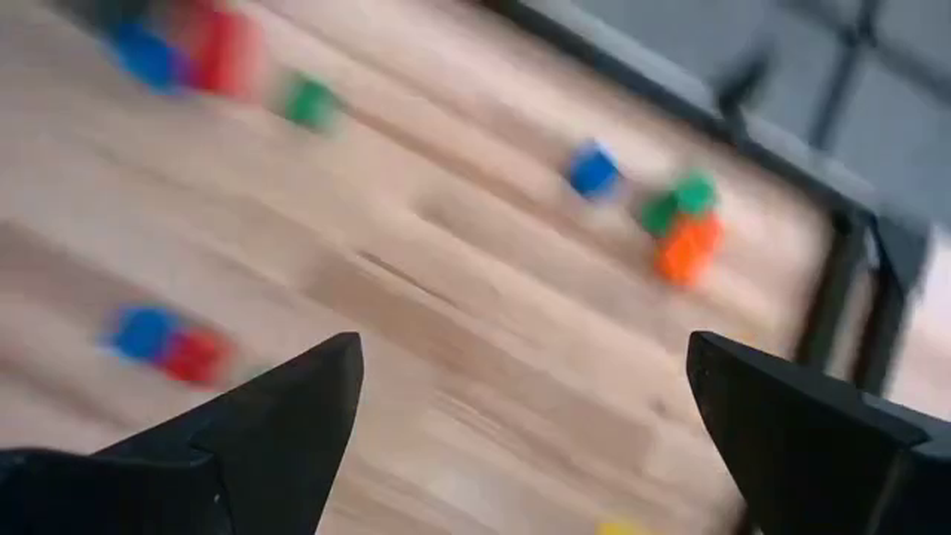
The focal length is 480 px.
**If the camera rolled a half turn around its lens axis, which side of the image would the green block at column 694, row 192 be on, left or right?**
Left

**Suppose the green block at column 694, row 192 is rotated so it points at the blue block at column 150, row 324. Does it then point right or left in the camera's view?**
Left

